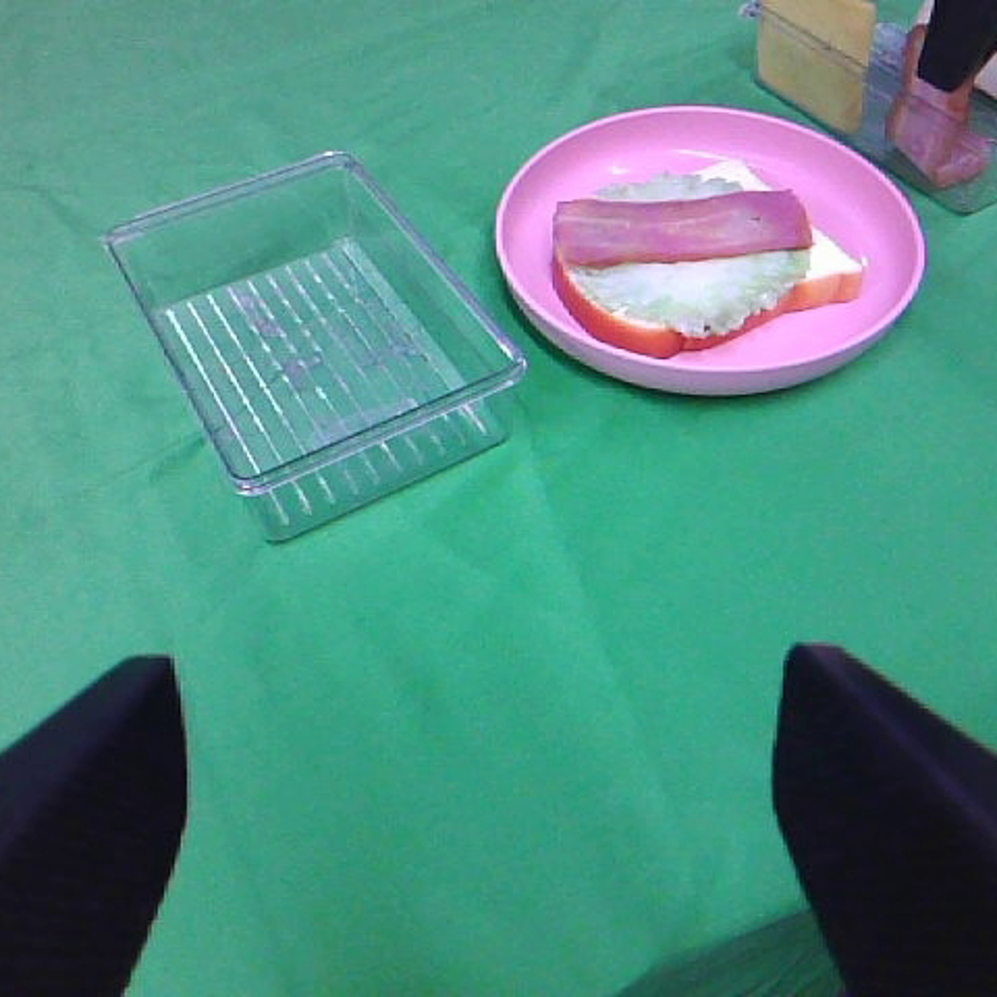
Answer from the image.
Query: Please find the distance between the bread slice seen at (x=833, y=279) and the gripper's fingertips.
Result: About 43.9 centimeters straight-line.
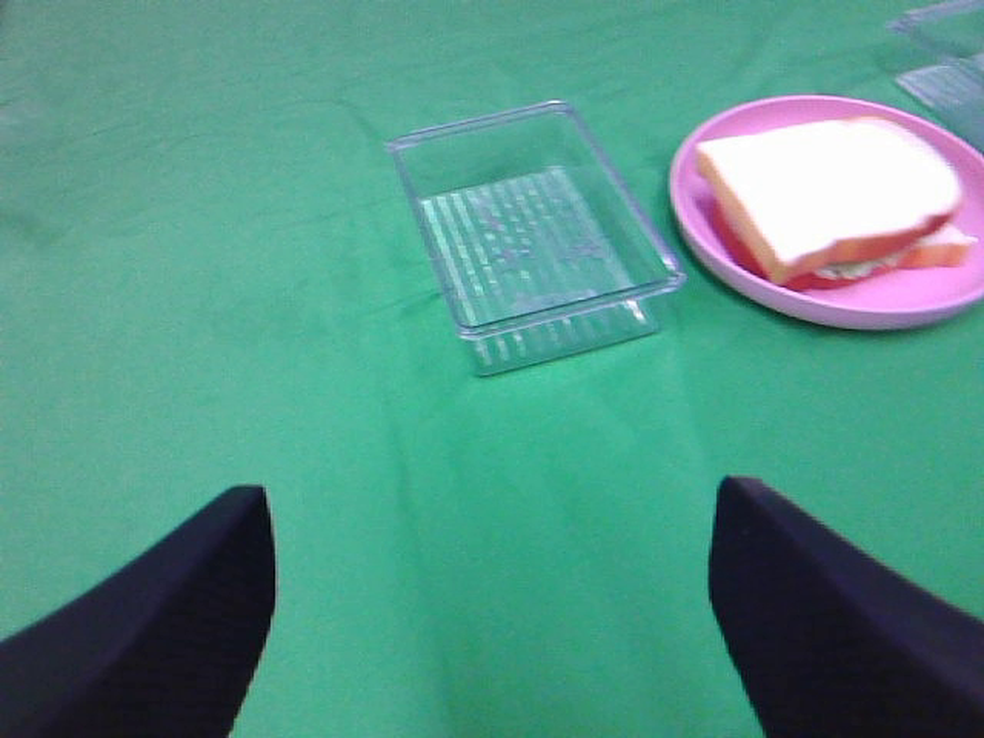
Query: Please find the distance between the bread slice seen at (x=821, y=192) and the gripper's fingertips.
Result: About 41.3 centimeters straight-line.
